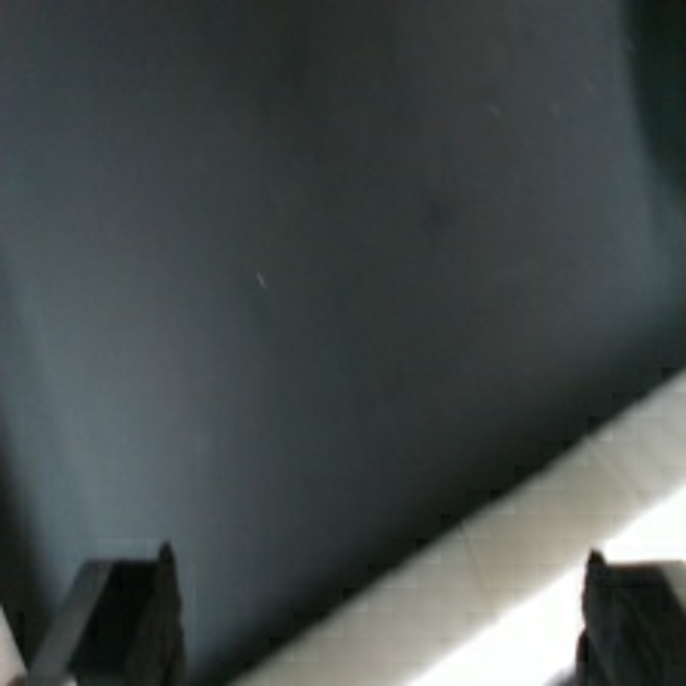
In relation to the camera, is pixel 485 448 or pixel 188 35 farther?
pixel 485 448

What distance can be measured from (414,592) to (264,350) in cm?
7.2

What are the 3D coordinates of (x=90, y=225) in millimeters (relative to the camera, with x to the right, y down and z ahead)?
(-75, -18, 142)

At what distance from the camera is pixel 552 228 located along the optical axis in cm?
16.2

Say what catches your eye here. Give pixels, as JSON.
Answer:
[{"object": "blurred white band", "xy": [568, 522]}]

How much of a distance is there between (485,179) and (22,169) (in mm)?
137

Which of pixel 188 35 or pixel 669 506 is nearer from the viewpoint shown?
pixel 188 35

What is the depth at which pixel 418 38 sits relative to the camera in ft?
0.479

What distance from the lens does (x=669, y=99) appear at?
0.160m

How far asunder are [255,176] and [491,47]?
76 mm

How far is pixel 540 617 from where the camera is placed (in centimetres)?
16.0

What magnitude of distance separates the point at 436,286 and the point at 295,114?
5.5cm

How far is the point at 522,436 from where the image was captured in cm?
17.4

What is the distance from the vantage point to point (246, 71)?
0.461ft

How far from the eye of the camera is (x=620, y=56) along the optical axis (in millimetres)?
156

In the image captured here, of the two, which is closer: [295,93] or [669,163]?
[295,93]

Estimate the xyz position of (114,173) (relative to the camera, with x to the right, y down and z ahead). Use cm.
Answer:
(-6.7, -2.7, 14.0)

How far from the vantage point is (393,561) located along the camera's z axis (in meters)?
0.175
